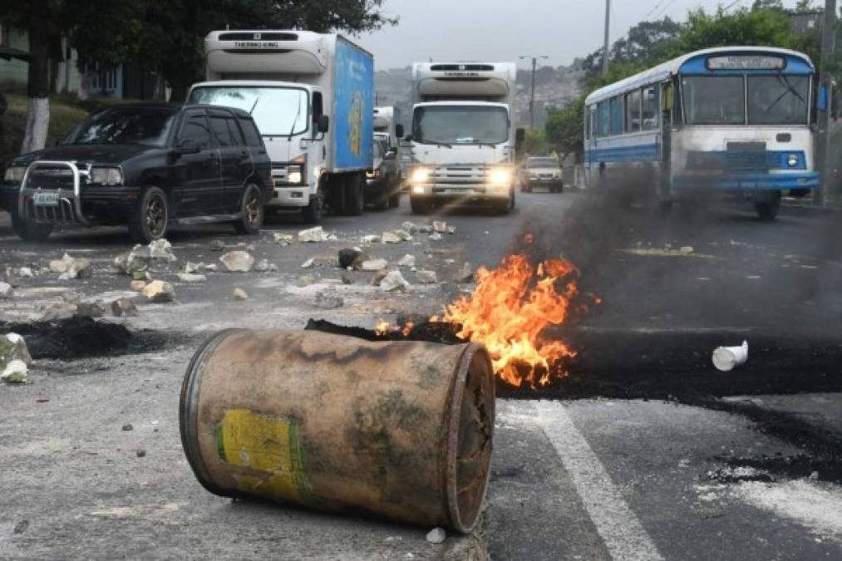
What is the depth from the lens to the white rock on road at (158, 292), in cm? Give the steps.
Edges: (141, 292), (174, 292)
Actual span parallel to the image plane ~ 28.5 cm
Apparent span = 174 - 141 = 33 px
Focal length ~ 1040 px
Distance = focal length * actual span / apparent span = 1040 * 28.5 / 33 = 898.2 cm
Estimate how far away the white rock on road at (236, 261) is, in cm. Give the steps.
Edges: (219, 261), (254, 261)
Actual span parallel to the image plane ~ 38.6 cm
Apparent span = 254 - 219 = 35 px
Distance = focal length * actual span / apparent span = 1040 * 38.6 / 35 = 1147.0 cm
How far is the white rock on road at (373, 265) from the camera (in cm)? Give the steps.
Edges: (360, 264), (387, 264)
Actual span parallel to the image plane ~ 30.4 cm
Apparent span = 387 - 360 = 27 px
Distance = focal length * actual span / apparent span = 1040 * 30.4 / 27 = 1171.0 cm
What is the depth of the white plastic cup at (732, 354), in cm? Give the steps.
Edges: (711, 361), (748, 352)
Actual span parallel to the image plane ~ 23.9 cm
Apparent span = sqrt((748 - 711)**2 + (361 - 352)**2) = 38 px
Distance = focal length * actual span / apparent span = 1040 * 23.9 / 38 = 654.1 cm
